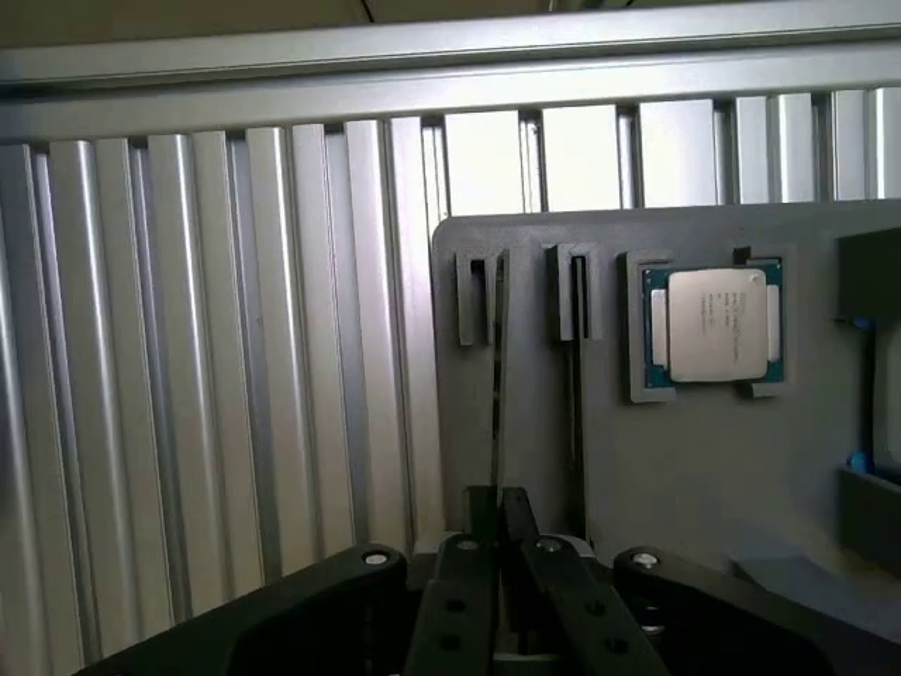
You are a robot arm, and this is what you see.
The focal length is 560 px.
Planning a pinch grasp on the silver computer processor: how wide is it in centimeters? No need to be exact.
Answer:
4 cm.
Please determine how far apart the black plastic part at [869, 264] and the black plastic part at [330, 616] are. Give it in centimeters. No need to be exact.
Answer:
22 cm.
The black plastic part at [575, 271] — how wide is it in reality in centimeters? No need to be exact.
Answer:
2 cm.
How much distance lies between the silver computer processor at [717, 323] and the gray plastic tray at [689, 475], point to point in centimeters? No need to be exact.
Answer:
6 cm.
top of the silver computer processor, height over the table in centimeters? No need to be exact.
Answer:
2 cm.
